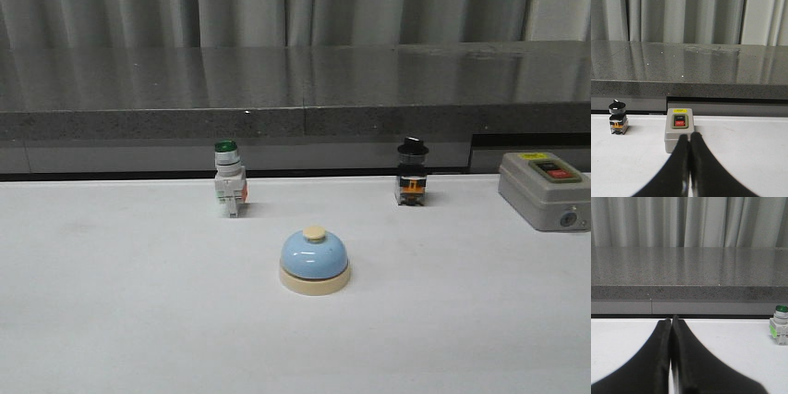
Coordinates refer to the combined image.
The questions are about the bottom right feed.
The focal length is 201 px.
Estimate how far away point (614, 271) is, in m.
0.65
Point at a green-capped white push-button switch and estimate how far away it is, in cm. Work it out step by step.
Pixel: (781, 329)
Opposite edges: (780, 305), (780, 344)
Size in pixels = 344 - 305 = 39 px
Real size ~ 8.5 cm
Distance = focal length * real size / size in pixels = 201 * 8.5 / 39 = 43.8 cm
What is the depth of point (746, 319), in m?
0.56
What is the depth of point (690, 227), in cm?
107.5
